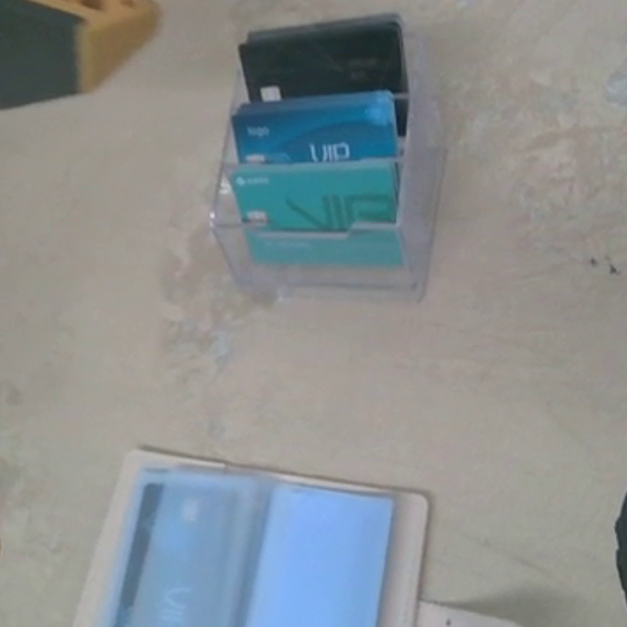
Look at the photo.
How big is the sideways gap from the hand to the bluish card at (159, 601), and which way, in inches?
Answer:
2.7 in to the left
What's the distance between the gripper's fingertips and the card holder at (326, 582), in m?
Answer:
0.226 m
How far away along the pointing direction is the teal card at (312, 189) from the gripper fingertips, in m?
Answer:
0.256 m
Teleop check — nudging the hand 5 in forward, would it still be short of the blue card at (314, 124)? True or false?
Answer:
true
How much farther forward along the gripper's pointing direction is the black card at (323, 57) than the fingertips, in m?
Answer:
0.295 m
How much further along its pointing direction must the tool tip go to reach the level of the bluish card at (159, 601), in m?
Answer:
0.142 m
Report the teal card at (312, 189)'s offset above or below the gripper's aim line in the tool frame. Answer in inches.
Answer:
2.0 in down
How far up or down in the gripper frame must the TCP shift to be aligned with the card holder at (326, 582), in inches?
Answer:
7.2 in down
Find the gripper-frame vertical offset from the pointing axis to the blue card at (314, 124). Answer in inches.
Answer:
1.0 in down
